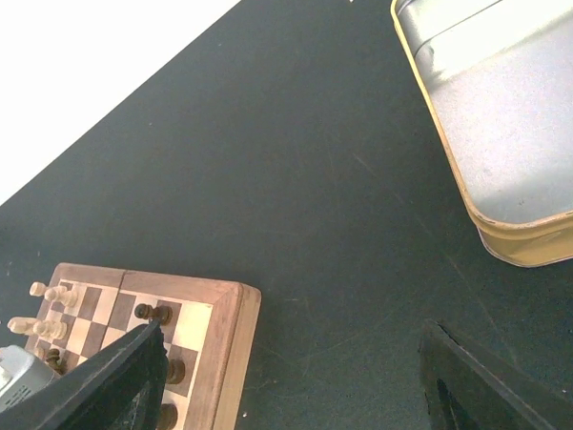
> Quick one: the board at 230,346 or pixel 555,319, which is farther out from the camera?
the board at 230,346
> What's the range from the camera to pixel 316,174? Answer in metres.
~0.296 m
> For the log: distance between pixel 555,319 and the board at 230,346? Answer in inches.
~7.4 in
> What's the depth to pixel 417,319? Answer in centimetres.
~21.5 cm
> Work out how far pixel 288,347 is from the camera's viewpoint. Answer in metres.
~0.253 m
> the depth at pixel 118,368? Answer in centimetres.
~6.9 cm
